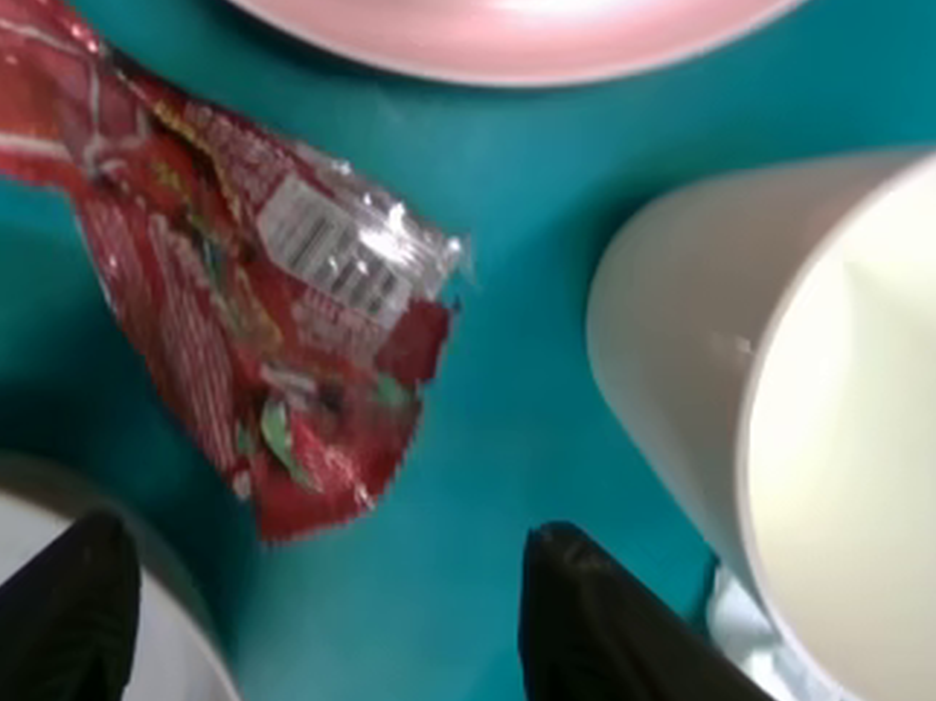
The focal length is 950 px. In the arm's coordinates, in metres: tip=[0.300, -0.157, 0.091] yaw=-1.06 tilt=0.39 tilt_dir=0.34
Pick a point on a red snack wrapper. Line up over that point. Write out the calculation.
Red snack wrapper: at (277, 271)
Going straight down, the gripper lands at: (309, 453)
Gap right in the picture: about -0.004 m
Gap up in the picture: about 0.021 m
Picture right, in the arm's axes = (cos(yaw), sin(yaw)) = (cos(-1.06), sin(-1.06)) = (0.489, -0.872)
Picture up, in the arm's axes = (-sin(yaw), cos(yaw)) = (0.872, 0.489)
Move = gap right * picture right + gap up * picture up = -0.004 * (0.489, -0.872) + 0.021 * (0.872, 0.489) = (0.016, 0.014) m
New position = tip + move = (0.300, -0.157) + (0.016, 0.014) = (0.316, -0.143) m
Distance to move = sqrt(0.016^2 + 0.014^2) = 0.021 m
Lined up to begin with (within 0.02 m)? 0.021 >= 0.02, so no
